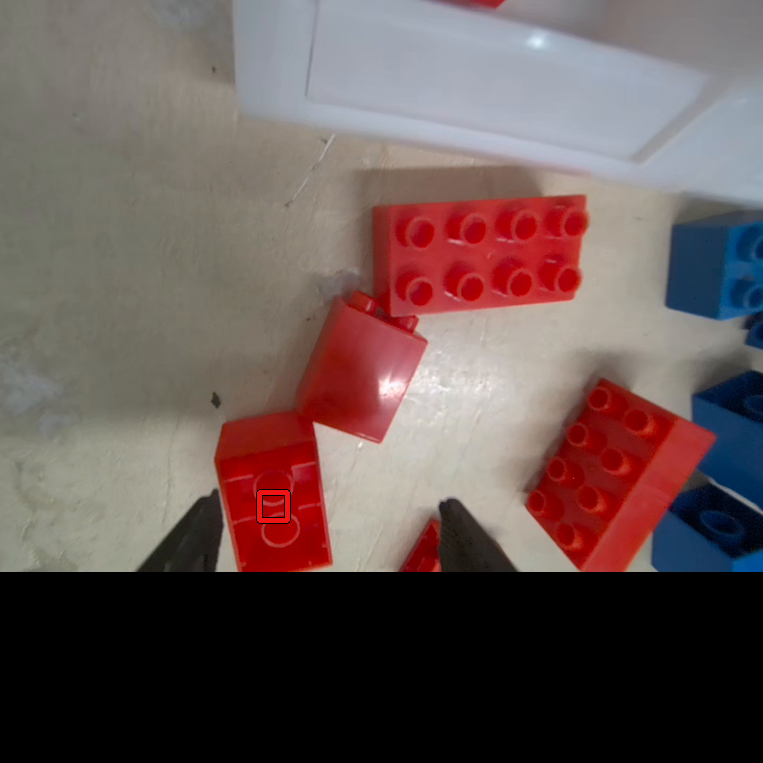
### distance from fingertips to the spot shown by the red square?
roughly 31 mm

